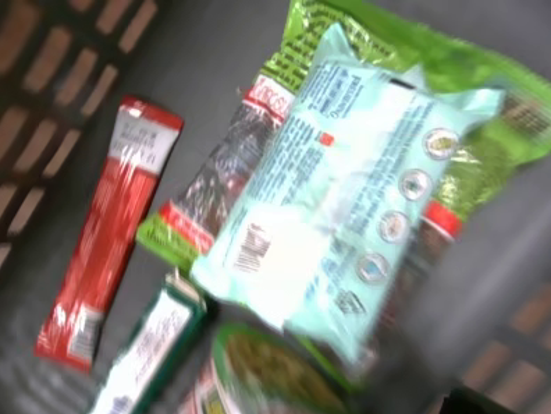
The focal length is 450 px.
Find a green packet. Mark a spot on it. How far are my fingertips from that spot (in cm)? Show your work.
Where the fingertips would meet: pixel (213, 412), depth ≈ 9.5 cm
Green packet: pixel (166, 328), depth ≈ 22.4 cm
Ahead = object depth − fingertip depth = 22.4 − 9.5 = 12.9 cm
Right of the fingertips ≈ -2.5 cm
Down from the fingertips ≈ 0.4 cm
Distance = √(ahead² + right² + down²) = √(12.9² + (-2.5)² + 0.4²) = 13.1 cm
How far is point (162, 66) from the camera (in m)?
0.237
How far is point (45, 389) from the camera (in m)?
0.274
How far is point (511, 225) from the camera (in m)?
0.228
